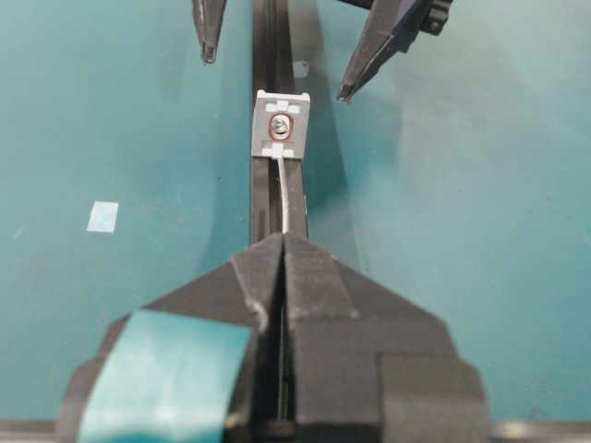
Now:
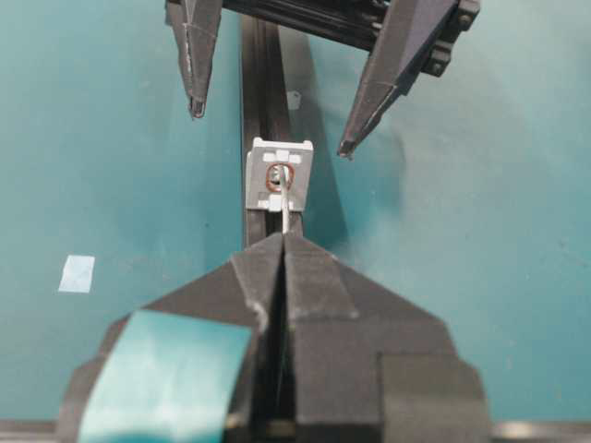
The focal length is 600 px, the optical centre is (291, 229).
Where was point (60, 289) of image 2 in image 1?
[88, 229]
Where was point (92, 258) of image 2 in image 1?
[116, 204]
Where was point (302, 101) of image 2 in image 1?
[310, 71]
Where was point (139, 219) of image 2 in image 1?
[157, 171]
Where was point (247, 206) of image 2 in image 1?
[252, 153]
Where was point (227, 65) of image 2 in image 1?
[239, 36]
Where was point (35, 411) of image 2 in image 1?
[67, 328]
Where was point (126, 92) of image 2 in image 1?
[145, 60]
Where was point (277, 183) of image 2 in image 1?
[279, 132]
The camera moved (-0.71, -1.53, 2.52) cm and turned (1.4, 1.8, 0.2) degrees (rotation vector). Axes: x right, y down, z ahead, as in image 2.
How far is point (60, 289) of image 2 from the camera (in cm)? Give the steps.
In image 1: (88, 229)
Lens distortion: small
Without the rotation = (88, 229) rotated by (-1.4, -1.8, -0.2) degrees = (67, 244)
Parallax in y = 244 - 289 = -45 px
Pixels from centre = 244 - 229 = 15 px
Depth = (focal length * move down - pixels from centre * move ahead) / parallax = (600 * (-1.53) - 15 * 2.52) / (-45) = (-918 - 37.8) / (-45) = -955.8 / (-45) = 21.2 cm
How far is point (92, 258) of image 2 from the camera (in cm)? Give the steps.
In image 1: (116, 204)
Lens distortion: small
Without the rotation = (116, 204) rotated by (-1.4, -1.8, -0.2) degrees = (95, 219)
Parallax in y = 219 - 258 = -39 px
Pixels from centre = 219 - 229 = -10 px
Depth = (focal length * move down - pixels from centre * move ahead) / parallax = (600 * (-1.53) - (-10) * 2.52) / (-39) = (-918 - (-25.2)) / (-39) = -892.8 / (-39) = 22.9 cm
